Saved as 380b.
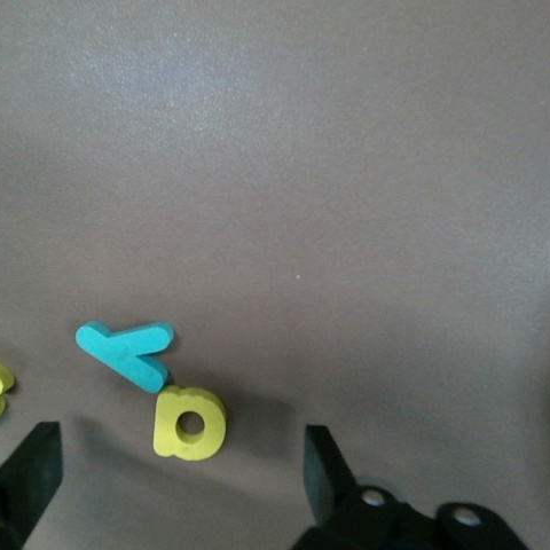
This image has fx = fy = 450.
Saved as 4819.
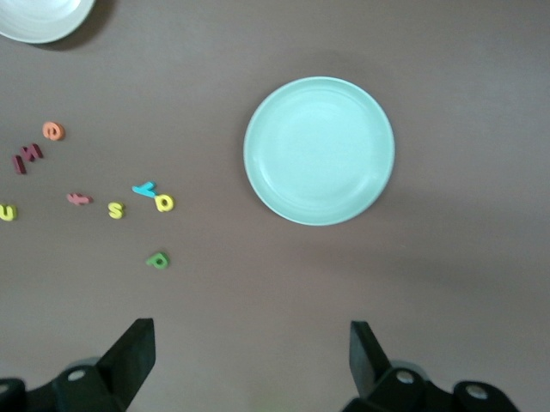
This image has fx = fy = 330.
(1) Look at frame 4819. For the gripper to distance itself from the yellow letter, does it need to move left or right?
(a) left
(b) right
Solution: (b)
